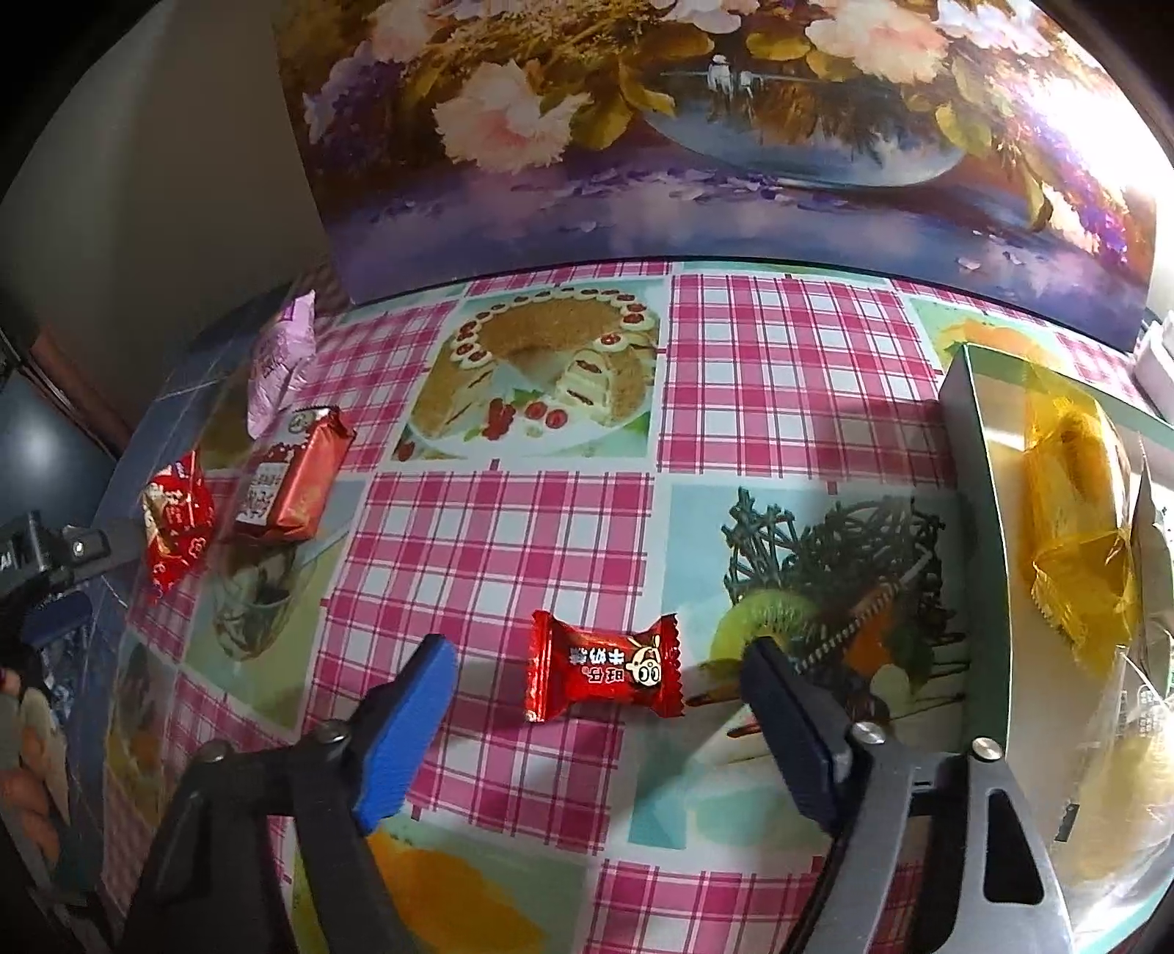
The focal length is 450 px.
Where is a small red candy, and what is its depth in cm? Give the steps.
Location: (606, 668)
Opposite edges: (527, 667), (680, 667)
Span in pixels = 680 − 527 = 153 px
Real span ≈ 3.9 cm
Distance = focal length × real span / span in pixels = 450 × 3.9 / 153 = 11.5 cm
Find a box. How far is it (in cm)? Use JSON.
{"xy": [976, 470], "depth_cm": 10.3}
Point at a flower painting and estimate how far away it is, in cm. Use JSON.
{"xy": [698, 147], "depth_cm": 16.3}
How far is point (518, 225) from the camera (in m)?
0.22
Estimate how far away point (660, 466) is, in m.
0.15
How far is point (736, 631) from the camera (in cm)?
12.4
